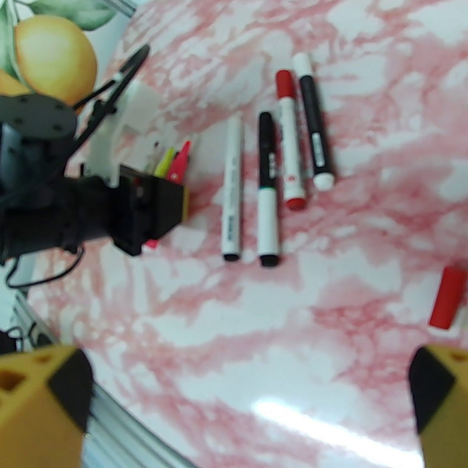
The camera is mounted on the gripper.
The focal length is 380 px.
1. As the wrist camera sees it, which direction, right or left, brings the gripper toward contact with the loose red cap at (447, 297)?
right
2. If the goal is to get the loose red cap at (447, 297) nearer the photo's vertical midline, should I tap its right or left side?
right
